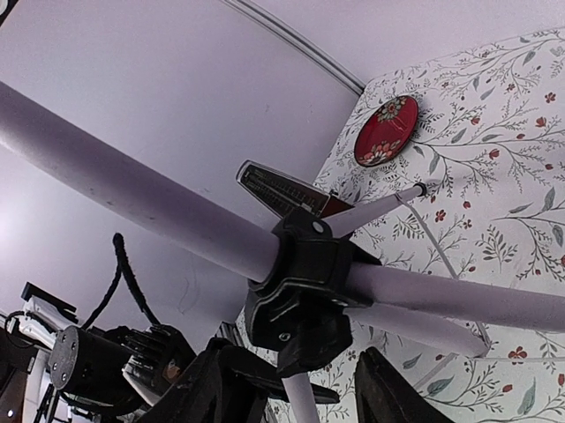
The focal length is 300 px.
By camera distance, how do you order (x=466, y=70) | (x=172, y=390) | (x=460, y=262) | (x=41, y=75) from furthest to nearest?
(x=41, y=75)
(x=466, y=70)
(x=460, y=262)
(x=172, y=390)

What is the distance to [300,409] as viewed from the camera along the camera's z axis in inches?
5.23

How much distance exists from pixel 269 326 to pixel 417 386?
245 millimetres

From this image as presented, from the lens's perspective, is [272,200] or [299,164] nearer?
[272,200]

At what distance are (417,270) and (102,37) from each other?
0.79 metres

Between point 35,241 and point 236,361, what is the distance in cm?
68.6

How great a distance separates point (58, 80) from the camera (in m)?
0.52

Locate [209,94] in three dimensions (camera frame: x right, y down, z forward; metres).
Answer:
(-0.174, -0.270, 0.654)

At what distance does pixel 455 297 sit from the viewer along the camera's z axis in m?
0.08

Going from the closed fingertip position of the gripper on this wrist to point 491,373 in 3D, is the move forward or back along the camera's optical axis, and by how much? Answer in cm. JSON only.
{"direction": "forward", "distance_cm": 10.1}

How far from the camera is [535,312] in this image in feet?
0.24

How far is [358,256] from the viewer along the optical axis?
0.10m

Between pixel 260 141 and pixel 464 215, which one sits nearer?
pixel 464 215

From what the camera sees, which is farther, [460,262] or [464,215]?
[464,215]

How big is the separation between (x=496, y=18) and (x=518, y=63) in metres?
0.09

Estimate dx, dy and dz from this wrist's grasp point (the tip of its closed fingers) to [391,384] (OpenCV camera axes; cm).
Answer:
(2.7, -0.6, -2.7)

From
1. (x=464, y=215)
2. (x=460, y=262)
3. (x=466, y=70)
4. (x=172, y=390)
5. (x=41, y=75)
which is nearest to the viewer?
(x=172, y=390)

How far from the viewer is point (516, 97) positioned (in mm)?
293

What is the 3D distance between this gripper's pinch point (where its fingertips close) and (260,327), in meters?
0.02

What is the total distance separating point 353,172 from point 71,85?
668 millimetres

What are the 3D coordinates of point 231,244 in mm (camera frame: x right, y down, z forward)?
(-17, 11, 97)

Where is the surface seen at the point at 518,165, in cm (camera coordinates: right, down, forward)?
(26.2, -5.0, 26.2)

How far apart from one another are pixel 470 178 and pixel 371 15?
381mm

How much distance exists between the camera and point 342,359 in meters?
0.36

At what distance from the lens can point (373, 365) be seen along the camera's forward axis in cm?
7.7

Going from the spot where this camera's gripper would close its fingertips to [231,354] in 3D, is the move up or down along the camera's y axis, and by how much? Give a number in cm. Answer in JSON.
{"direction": "down", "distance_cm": 5.1}

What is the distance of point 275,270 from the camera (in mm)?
102
